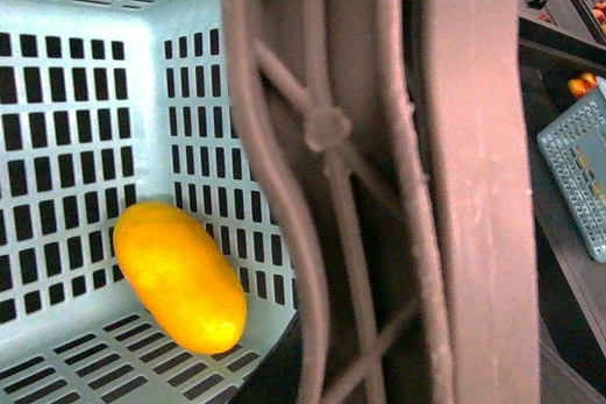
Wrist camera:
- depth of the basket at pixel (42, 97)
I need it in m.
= 0.279
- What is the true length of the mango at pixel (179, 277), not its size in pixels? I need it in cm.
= 10.9
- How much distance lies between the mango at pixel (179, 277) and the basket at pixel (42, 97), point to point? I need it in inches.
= 5.4
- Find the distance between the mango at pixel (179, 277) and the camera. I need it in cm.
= 27.2
